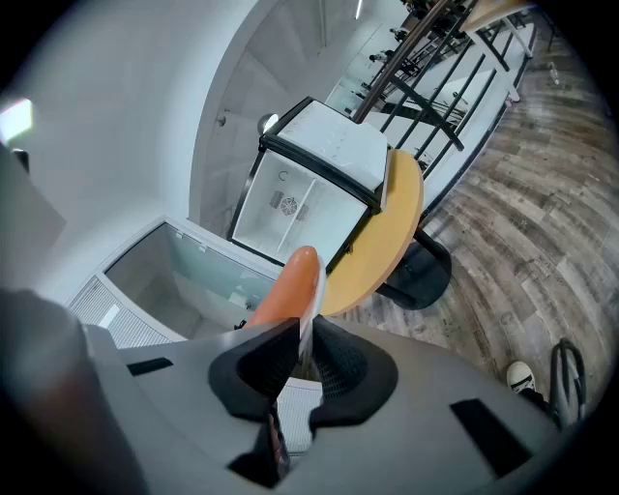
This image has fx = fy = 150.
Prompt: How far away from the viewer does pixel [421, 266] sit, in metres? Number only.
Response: 0.96

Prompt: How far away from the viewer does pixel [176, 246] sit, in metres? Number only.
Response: 1.51

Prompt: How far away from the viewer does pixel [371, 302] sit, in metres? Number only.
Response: 1.29

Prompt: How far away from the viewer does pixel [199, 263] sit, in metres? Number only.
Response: 1.65

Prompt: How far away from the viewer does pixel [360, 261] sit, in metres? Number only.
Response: 0.50

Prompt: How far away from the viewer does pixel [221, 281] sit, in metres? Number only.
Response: 1.83

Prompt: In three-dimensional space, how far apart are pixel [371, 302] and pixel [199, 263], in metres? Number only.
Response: 2.09

